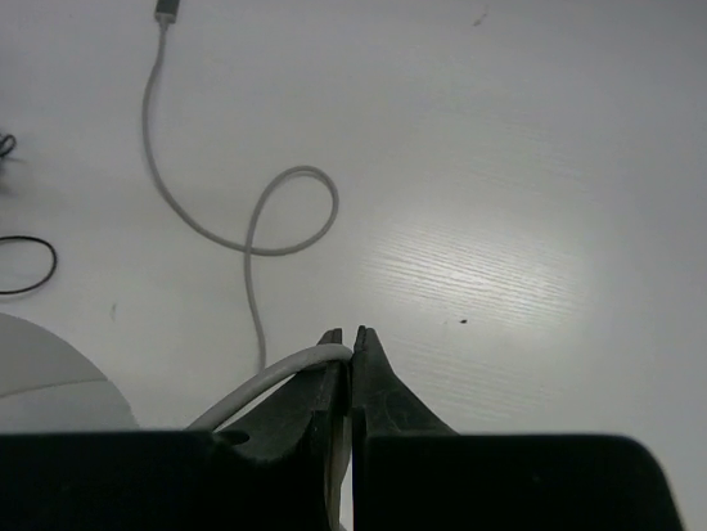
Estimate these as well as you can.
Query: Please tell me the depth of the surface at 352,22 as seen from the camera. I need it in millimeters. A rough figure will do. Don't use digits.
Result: Four hundred forty millimetres.
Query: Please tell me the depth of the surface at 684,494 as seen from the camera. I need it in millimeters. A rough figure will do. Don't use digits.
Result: Three hundred forty-nine millimetres.
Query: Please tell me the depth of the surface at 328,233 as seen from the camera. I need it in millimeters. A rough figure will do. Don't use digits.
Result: Three hundred ninety-seven millimetres.
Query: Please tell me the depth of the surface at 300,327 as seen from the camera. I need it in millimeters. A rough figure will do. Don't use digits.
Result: Three hundred eighty millimetres.
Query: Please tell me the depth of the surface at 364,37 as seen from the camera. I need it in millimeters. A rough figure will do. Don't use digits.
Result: Four hundred thirty-six millimetres.
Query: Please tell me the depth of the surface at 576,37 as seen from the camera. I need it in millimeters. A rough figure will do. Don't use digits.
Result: Four hundred thirty-five millimetres.
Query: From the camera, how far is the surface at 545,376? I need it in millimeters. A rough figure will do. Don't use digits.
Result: Three hundred seventy millimetres.
